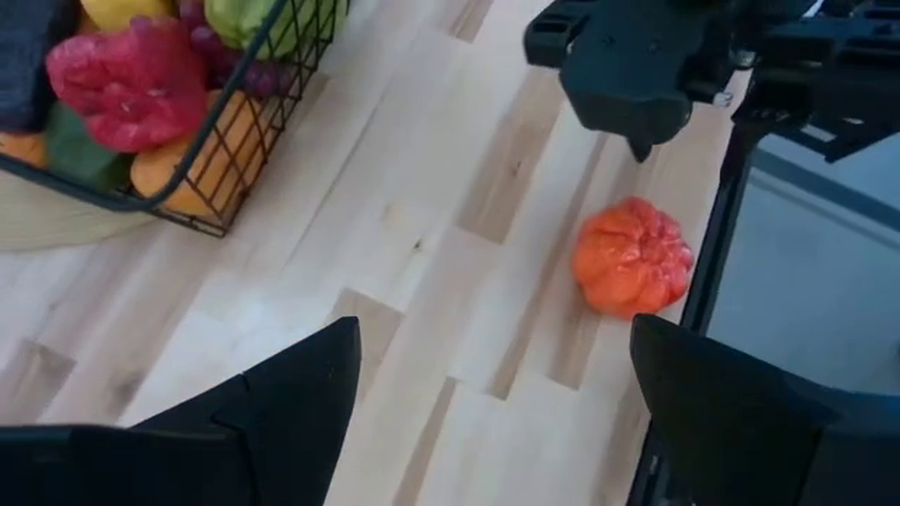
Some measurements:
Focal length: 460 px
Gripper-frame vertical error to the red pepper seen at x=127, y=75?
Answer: up by 65 mm
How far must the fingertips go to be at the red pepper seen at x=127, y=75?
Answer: 244 mm
